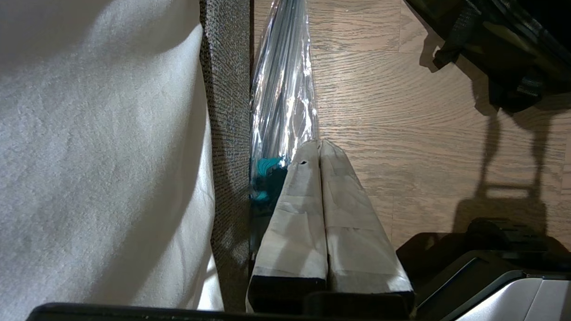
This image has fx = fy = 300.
- From the camera, how far is pixel (450, 311)?
A: 5.4 inches
B: 13.0 inches
C: 8.3 inches
D: 3.4 inches
- B: 13.0 inches
- How far from pixel (324, 52) is pixel (450, 311)?
A: 34.0 inches
B: 17.3 inches
- B: 17.3 inches
- Pixel (186, 229) is how far from the camera?
A: 4.2 inches
B: 7.4 inches
C: 2.3 inches
D: 1.3 inches
- B: 7.4 inches
- Is pixel (311, 50) farther from the camera than pixel (230, 200), or is it the other way around?
A: pixel (311, 50)
B: pixel (230, 200)
- A: pixel (311, 50)
- From pixel (186, 229), how far is pixel (230, 200)?
A: 5.2 inches
B: 2.5 inches
C: 1.2 inches
- A: 5.2 inches
- I need the actual distance from pixel (160, 243) to pixel (55, 63), not the on-screen one.
A: 6.1 inches
B: 3.8 inches
- B: 3.8 inches
- Who's closer to the camera, pixel (324, 52) or pixel (55, 63)?
A: pixel (324, 52)
B: pixel (55, 63)
- B: pixel (55, 63)
